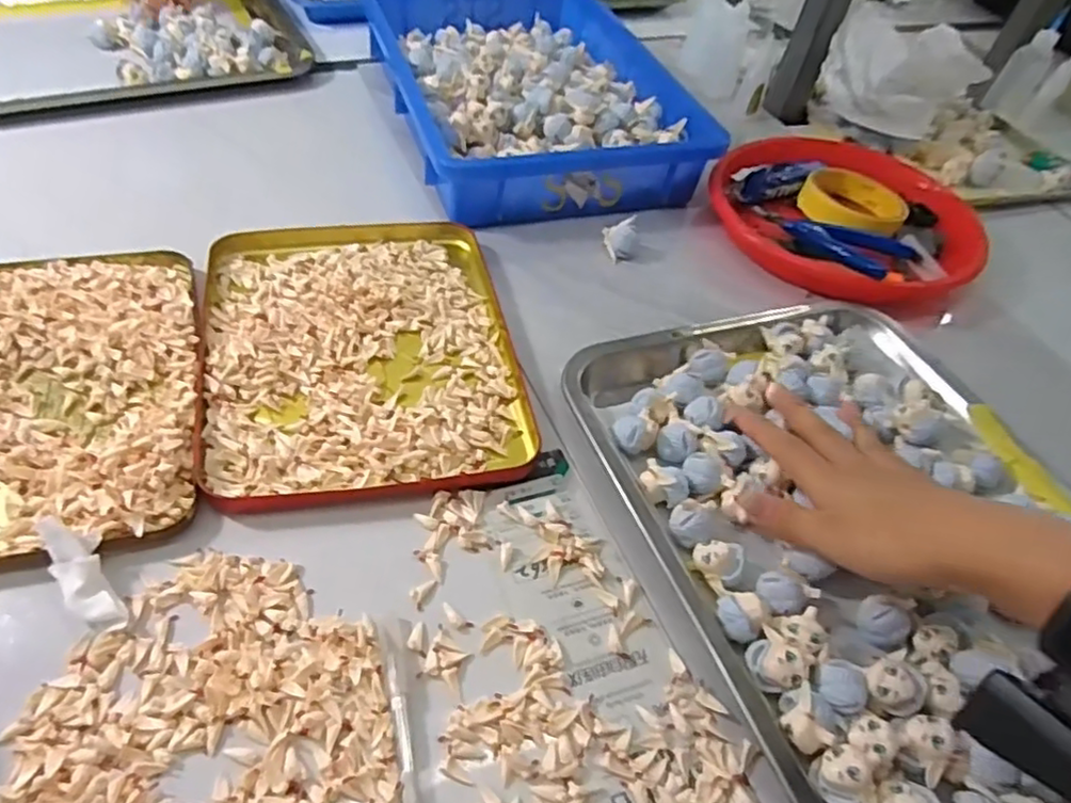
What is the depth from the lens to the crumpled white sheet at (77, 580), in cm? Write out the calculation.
Edges: (51, 517), (99, 629)
Physical span across the view ≈ 6.1 cm
Apparent span = sqrt((99 - 51)^2 + (629 - 517)^2) = 122 px
Focal length ≈ 680 px
Depth = focal length * physical span / apparent span = 680 * 6.1 / 122 = 34.0 cm
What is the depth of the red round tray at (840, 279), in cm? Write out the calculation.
Edges: (709, 187), (988, 258)
Physical span across the view ≈ 24.1 cm
Apparent span = sqrt((988 - 709)^2 + (258 - 187)^2) = 288 px
Depth = focal length * physical span / apparent span = 680 * 24.1 / 288 = 56.9 cm
